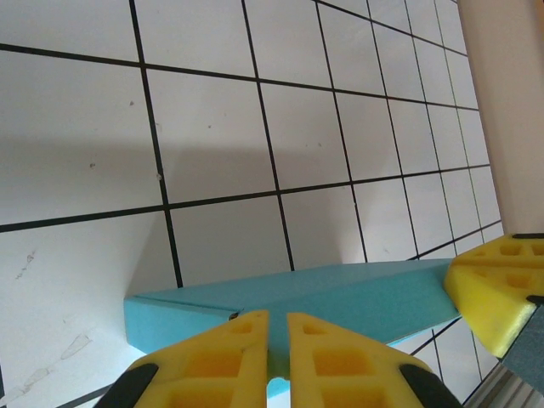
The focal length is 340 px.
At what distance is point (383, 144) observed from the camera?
1.305 feet

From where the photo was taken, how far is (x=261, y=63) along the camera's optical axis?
0.979 feet

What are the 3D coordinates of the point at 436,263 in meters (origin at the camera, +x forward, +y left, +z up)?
(0.181, -0.090, -0.031)

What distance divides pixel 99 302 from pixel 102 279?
1.3cm

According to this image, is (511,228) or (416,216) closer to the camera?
(416,216)

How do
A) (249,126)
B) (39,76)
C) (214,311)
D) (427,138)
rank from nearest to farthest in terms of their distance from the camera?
(214,311), (39,76), (249,126), (427,138)

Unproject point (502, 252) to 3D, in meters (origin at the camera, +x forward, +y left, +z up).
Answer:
(0.164, -0.114, -0.023)

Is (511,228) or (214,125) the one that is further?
(511,228)

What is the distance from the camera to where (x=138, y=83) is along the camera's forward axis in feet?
0.75

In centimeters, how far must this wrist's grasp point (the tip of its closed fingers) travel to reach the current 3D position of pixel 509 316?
10.7

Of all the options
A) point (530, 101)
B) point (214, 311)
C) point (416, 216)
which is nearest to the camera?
point (214, 311)

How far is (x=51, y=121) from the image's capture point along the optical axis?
194 mm

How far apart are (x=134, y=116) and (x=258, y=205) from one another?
114mm

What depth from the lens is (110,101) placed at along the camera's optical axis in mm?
216

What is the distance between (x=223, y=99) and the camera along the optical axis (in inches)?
10.57

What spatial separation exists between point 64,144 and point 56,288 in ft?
0.27

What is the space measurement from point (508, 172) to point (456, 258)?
56.0cm

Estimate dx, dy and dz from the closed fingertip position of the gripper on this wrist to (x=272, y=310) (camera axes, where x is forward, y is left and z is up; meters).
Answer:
(0.013, 0.001, 0.001)

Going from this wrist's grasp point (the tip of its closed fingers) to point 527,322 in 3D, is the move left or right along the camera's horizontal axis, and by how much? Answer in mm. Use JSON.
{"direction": "right", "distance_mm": 102}

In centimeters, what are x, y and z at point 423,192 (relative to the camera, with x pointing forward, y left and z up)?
(43.9, -20.1, 1.8)

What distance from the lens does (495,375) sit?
0.49 m

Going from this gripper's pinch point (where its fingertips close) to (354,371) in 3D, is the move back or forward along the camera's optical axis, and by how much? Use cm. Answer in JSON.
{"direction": "back", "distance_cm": 2.2}

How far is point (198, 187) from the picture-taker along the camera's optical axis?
0.806 ft

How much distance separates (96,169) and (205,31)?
0.469 feet

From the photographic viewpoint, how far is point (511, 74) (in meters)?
0.59

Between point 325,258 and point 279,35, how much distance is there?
215 mm

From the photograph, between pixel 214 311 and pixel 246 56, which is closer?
pixel 214 311
